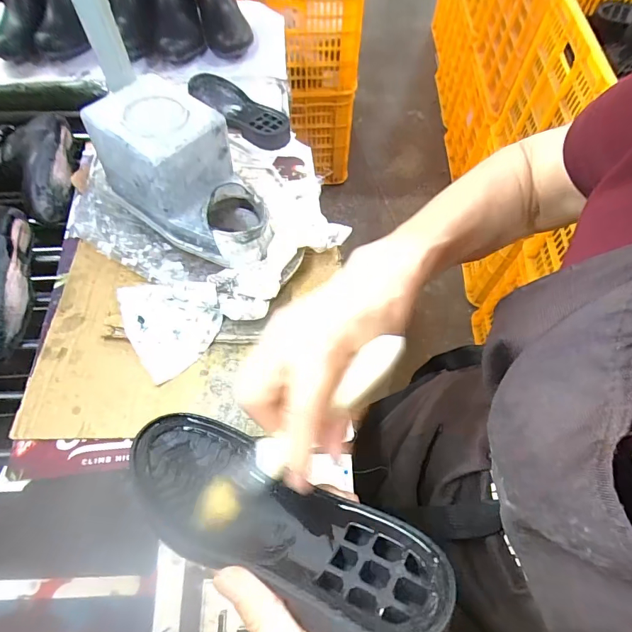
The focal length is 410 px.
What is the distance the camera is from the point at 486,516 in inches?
11.96

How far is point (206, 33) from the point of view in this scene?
0.700 metres

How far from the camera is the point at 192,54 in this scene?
2.208 feet

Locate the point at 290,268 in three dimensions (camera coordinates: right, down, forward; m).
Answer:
(-0.028, -0.053, 0.455)

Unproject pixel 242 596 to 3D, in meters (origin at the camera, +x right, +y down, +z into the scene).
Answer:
(-0.034, 0.131, 0.193)

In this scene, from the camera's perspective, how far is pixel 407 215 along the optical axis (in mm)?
1614

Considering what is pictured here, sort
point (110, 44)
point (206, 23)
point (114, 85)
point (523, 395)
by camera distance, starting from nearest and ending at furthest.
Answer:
1. point (523, 395)
2. point (110, 44)
3. point (114, 85)
4. point (206, 23)

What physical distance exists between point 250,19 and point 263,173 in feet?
1.295

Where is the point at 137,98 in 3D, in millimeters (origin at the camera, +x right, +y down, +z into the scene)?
(-185, -225, 428)

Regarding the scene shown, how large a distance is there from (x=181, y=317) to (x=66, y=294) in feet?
0.513

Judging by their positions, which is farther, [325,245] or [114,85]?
[114,85]

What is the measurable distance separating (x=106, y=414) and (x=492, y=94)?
4.352ft

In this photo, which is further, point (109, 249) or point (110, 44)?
point (110, 44)

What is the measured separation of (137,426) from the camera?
39.6cm

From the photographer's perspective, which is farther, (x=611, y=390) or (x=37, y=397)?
(x=37, y=397)

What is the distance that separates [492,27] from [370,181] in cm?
60.7

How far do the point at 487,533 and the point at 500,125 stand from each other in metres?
1.163

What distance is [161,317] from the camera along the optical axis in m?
0.435

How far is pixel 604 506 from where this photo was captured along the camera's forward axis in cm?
14.5

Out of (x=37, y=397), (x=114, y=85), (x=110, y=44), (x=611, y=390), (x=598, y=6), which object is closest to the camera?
(x=611, y=390)

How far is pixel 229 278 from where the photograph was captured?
1.497 feet

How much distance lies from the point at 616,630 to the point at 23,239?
669 millimetres

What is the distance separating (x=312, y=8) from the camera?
1.067 metres
